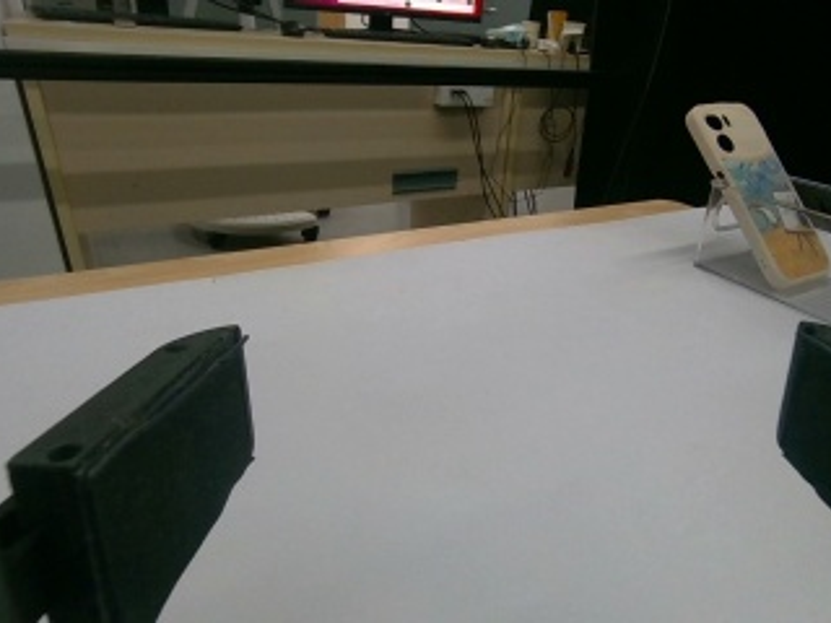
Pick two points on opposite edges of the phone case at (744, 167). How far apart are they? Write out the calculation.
True size ≈ 16.6 cm
Edges: (712, 104), (804, 281)
Apparent size = √((804 − 712)² + (281 − 104)²) = 199 px
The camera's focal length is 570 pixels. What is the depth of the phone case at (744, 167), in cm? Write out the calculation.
Depth = focal length × true size / apparent size = 570 × 16.6 / 199 = 47.5 cm
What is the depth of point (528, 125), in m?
1.740
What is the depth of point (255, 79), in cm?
101.5
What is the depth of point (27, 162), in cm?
113.9
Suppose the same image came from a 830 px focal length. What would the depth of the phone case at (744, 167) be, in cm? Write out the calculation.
Depth = focal length × true size / apparent size = 830 × 16.6 / 199 = 69.2 cm
